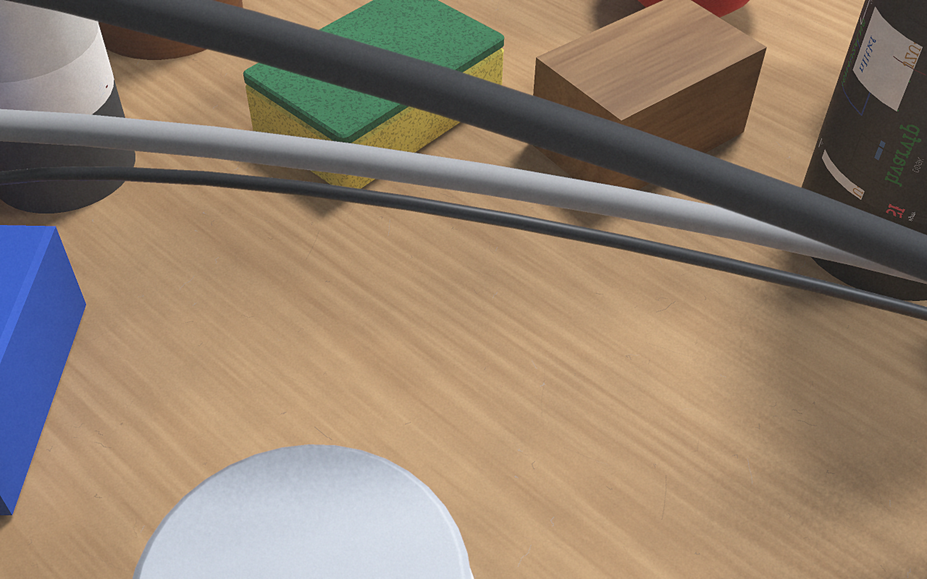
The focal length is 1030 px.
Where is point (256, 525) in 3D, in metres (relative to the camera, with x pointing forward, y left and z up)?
(0.196, 0.039, -0.045)

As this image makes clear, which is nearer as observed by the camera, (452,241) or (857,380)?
(857,380)

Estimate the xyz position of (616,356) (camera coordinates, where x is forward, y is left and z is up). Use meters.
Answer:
(0.376, -0.056, -0.024)

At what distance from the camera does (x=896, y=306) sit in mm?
233

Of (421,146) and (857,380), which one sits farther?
(421,146)

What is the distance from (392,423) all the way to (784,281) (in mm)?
168

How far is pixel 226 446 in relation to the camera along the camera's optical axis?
1.139 feet

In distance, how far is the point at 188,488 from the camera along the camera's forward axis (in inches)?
13.24

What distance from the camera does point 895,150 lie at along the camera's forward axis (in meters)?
0.35

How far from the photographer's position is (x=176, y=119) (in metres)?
0.47

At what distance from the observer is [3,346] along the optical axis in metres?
0.32

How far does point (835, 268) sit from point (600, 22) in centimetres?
19.1

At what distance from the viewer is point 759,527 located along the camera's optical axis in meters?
0.33

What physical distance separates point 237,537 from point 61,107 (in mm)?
254

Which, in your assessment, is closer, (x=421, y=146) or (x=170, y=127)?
(x=170, y=127)

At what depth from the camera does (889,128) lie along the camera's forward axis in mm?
351

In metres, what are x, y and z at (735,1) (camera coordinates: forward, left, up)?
(0.493, -0.130, 0.138)

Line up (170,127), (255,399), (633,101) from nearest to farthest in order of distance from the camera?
(170,127) → (255,399) → (633,101)

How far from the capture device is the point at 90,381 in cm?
36.5

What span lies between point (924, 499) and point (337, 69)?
257 millimetres

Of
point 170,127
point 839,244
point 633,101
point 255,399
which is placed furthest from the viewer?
point 633,101

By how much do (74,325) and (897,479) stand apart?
11.53 inches

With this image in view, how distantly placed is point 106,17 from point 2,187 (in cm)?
26.9
